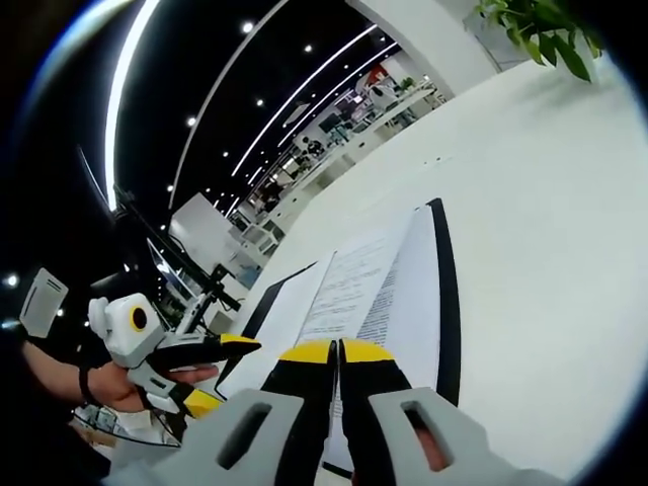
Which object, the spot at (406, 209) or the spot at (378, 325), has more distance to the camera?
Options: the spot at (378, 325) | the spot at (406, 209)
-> the spot at (406, 209)
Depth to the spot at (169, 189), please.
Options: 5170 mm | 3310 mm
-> 3310 mm
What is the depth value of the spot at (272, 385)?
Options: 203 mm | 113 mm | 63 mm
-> 63 mm
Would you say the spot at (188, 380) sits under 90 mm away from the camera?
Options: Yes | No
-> No
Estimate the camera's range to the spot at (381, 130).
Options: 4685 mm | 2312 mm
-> 2312 mm
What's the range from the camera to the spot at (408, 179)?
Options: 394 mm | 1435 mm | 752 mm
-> 394 mm
